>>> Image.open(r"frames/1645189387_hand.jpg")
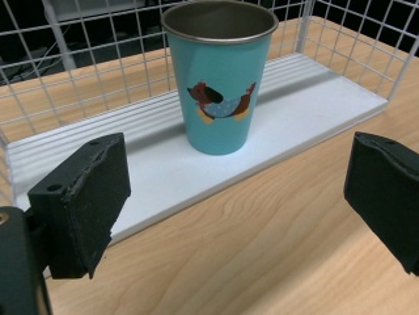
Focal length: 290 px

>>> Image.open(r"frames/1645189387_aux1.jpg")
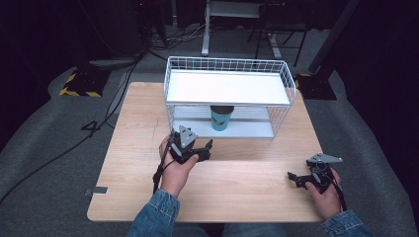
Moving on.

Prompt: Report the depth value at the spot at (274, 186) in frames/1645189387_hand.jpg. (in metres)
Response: Approx. 0.264 meters

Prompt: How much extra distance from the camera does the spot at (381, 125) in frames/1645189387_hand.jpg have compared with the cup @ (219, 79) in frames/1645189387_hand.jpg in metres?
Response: Approx. 0.125 meters

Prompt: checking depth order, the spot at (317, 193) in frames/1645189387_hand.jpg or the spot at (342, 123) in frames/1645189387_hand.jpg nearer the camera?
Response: The spot at (317, 193) in frames/1645189387_hand.jpg

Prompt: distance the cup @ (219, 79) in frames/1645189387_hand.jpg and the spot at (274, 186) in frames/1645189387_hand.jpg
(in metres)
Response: Approx. 0.114 meters

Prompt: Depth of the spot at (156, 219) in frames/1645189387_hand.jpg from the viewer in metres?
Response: Approx. 0.235 meters

